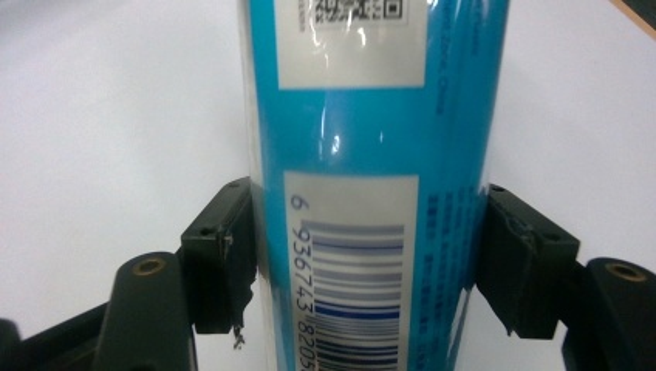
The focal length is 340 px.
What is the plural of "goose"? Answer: Geese
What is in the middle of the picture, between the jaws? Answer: It is a shiny blue cylindrical container with a barcode label.
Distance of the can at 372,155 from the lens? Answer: Close to 62 mm.
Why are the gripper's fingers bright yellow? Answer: The gripper's fingers are actually black, not yellow.
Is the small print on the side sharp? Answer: No, it's blurry.
